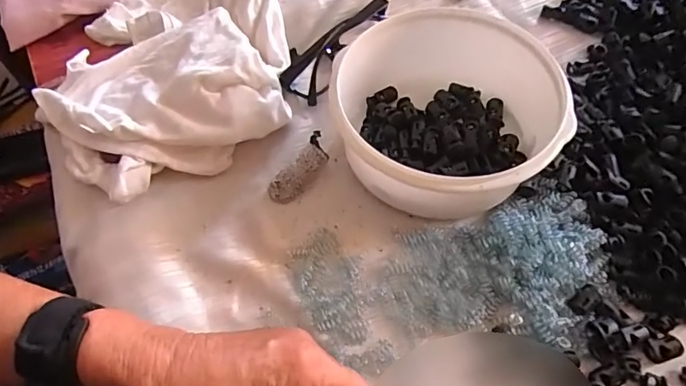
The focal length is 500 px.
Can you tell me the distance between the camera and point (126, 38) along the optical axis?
49.5cm

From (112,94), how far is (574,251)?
0.396 meters

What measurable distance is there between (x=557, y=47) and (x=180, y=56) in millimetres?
346

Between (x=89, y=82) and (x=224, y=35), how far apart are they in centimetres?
14.1

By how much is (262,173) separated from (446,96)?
0.167 meters

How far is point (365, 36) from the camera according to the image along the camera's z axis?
389 mm

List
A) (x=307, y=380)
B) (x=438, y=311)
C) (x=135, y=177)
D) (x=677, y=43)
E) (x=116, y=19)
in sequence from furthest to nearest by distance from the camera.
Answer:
(x=116, y=19) > (x=677, y=43) > (x=135, y=177) > (x=438, y=311) > (x=307, y=380)

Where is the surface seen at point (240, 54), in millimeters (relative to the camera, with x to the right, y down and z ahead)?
(-84, -113, 393)

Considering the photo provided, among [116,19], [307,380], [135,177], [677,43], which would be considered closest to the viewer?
[307,380]

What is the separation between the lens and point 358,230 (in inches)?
15.13

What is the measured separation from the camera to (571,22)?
18.82 inches

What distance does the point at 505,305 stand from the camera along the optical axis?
13.74 inches

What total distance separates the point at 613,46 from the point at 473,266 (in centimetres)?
24.6

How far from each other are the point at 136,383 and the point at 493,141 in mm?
297

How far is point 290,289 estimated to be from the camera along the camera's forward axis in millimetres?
355

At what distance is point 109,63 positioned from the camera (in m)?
0.460

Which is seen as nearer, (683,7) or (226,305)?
(226,305)

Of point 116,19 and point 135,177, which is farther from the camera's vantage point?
point 116,19

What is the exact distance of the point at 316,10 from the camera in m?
0.495

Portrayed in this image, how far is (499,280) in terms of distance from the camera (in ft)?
1.152

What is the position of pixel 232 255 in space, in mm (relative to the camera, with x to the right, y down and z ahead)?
(-84, 47, 370)

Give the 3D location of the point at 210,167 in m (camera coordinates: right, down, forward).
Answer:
(-0.110, -0.022, 0.400)

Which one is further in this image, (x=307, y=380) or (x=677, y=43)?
(x=677, y=43)
